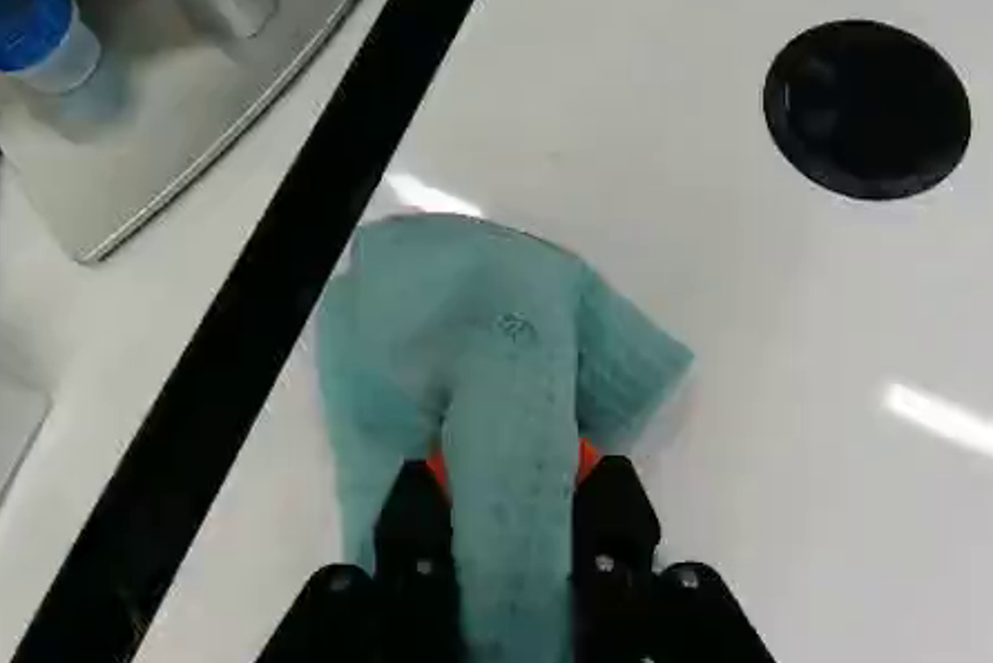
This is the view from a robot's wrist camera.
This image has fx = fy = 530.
From where this photo was taken, how far away is the black round disc in cm?
Answer: 23.0
Could you tell me the width of the black round disc in cm?
Answer: 9.0
